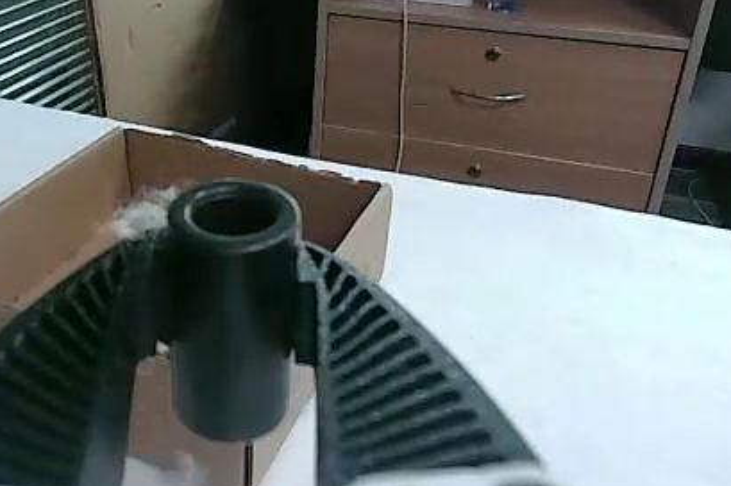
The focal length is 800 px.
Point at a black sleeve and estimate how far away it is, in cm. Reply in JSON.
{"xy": [236, 327], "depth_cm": 12.6}
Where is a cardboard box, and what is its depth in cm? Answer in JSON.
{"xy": [11, 267], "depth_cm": 36.0}
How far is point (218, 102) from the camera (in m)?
2.146
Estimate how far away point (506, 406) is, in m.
0.325
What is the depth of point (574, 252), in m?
0.433
